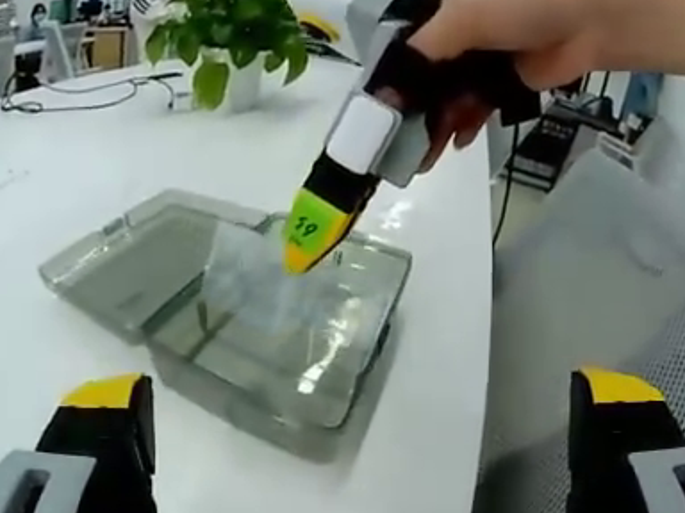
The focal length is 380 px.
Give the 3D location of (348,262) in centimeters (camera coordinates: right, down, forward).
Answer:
(0.5, 0.5, 29.5)

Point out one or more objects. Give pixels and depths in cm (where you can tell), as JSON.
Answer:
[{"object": "box", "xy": [243, 323], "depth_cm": 25.6}, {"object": "divider", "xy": [247, 284]}]

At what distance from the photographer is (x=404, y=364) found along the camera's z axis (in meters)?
0.25

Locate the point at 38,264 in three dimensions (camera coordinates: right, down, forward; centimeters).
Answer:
(-26.6, 1.6, 25.0)

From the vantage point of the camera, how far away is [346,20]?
153 millimetres

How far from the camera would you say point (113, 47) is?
3443 millimetres

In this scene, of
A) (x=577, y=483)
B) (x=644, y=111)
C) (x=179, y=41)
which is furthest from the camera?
(x=644, y=111)

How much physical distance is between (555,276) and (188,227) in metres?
0.32

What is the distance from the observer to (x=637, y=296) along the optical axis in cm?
19.9

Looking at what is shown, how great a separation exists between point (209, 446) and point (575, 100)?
3.48 metres

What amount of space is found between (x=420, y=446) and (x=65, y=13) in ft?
13.72

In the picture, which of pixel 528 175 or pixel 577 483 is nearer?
pixel 577 483

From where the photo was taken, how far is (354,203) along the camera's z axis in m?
0.17

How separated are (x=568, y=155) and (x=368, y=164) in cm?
308.1

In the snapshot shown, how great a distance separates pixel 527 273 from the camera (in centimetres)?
32.6

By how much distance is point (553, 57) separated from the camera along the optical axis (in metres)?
0.14

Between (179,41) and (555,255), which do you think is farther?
(179,41)

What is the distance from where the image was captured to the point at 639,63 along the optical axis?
0.407ft
